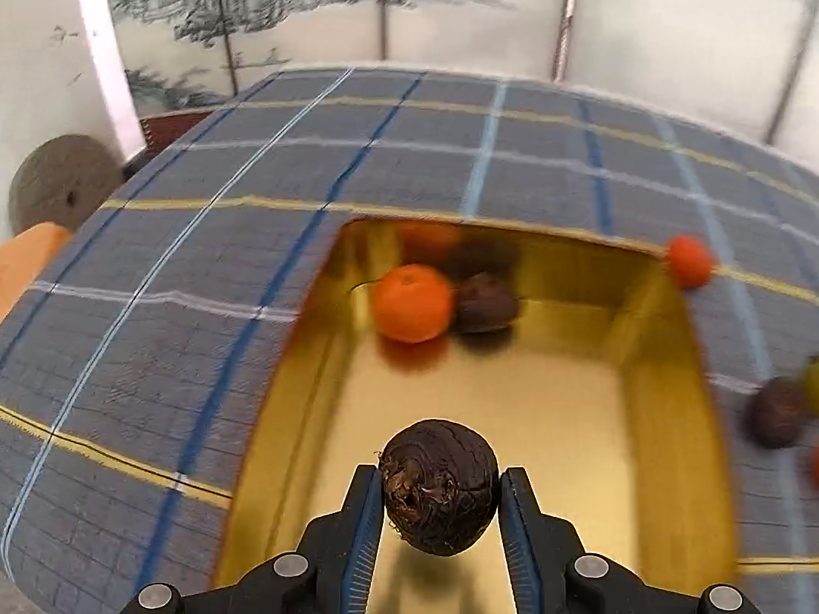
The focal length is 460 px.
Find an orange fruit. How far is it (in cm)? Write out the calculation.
Location: (413, 298)
Opposite edges: (370, 303), (453, 303)
Apparent size = 453 - 370 = 83 px
Actual size ~ 4.1 cm
Distance = focal length * actual size / apparent size = 460 * 4.1 / 83 = 22.7 cm
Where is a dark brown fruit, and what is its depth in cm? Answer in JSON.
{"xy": [438, 469], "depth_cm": 11.0}
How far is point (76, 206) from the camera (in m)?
1.083
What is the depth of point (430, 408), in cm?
21.8
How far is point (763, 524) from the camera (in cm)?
17.7
